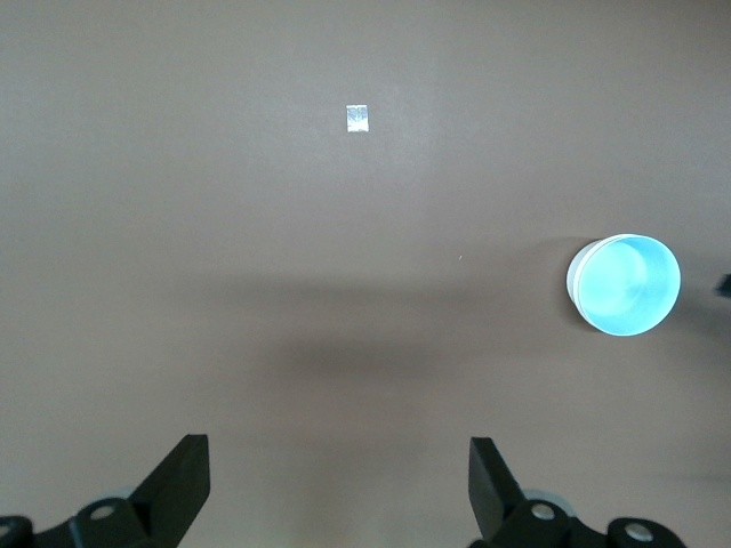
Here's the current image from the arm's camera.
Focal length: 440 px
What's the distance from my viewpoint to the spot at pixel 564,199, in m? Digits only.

0.539

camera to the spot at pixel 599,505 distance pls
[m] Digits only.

0.617

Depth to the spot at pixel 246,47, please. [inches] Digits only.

19.6

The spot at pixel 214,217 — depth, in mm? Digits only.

533

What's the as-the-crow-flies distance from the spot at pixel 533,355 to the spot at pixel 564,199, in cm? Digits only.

20.2

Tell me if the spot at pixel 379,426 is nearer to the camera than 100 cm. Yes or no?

yes

